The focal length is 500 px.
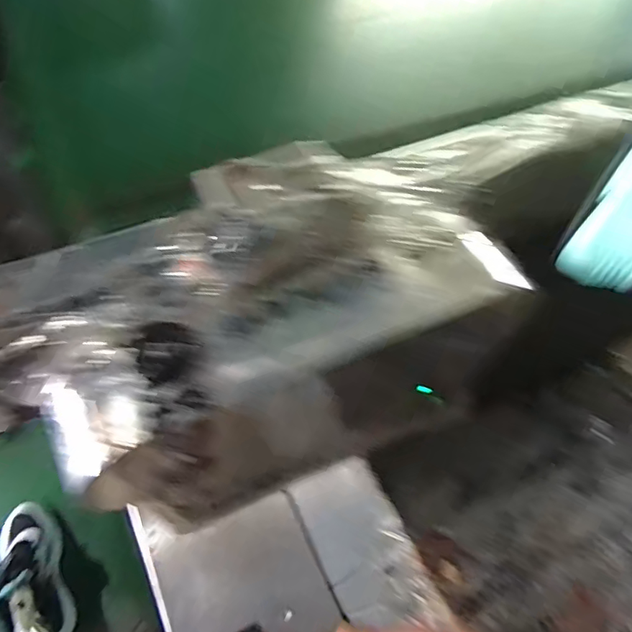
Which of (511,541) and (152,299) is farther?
(511,541)

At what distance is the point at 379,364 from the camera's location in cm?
39.3

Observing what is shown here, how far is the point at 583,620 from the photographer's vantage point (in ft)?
1.30

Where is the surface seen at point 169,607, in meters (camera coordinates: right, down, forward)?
(-0.219, 0.436, 0.713)

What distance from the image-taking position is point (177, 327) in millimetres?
238

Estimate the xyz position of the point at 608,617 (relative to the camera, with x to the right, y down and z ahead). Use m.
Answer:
(0.229, 0.238, 0.400)

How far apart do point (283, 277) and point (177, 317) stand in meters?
0.06

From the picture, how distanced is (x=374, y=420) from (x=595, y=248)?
0.23m

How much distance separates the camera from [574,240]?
0.22 metres

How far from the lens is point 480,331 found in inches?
16.19

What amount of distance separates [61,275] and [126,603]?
2.207 ft

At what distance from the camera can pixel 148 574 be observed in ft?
2.39

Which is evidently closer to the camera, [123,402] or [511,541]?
[123,402]

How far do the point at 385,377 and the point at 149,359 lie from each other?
218 mm

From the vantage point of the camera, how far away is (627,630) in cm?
39.6

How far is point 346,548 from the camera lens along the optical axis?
75.8cm

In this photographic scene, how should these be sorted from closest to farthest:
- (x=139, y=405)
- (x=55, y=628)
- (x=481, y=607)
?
(x=139, y=405)
(x=481, y=607)
(x=55, y=628)

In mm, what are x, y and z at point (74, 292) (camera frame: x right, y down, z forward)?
(-121, -11, 242)

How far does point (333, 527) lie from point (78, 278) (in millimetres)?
647

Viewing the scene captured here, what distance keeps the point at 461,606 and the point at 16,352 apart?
14.67 inches

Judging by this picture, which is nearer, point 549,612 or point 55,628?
point 549,612

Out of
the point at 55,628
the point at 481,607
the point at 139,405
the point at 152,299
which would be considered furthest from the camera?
the point at 55,628

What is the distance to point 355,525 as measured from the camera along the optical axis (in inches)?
30.17
